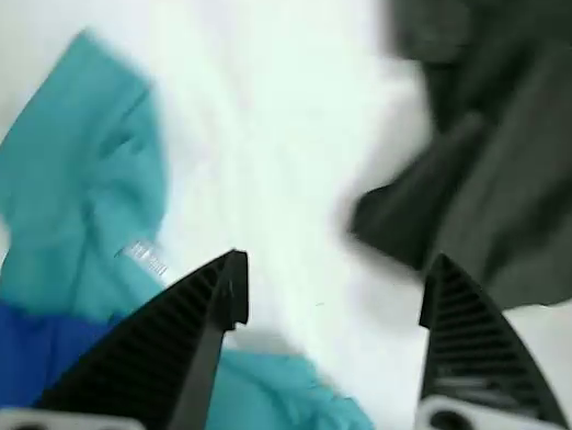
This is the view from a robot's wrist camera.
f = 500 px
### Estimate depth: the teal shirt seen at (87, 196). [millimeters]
239 mm

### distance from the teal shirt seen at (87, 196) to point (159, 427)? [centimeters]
18.3 cm

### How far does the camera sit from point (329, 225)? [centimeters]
25.1 cm

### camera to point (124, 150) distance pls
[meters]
0.224 m

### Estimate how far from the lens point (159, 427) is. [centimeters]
7.8 cm

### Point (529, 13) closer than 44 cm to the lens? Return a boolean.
true

